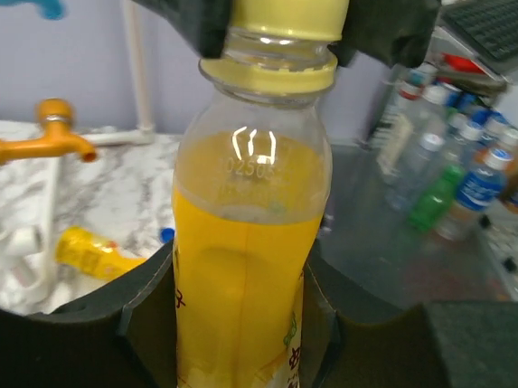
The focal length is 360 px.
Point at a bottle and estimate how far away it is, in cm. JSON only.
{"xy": [482, 185], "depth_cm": 63.1}
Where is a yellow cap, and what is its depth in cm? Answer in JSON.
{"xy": [288, 6], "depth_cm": 6.4}
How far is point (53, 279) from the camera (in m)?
0.57
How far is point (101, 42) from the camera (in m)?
0.74
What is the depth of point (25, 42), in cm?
73.8
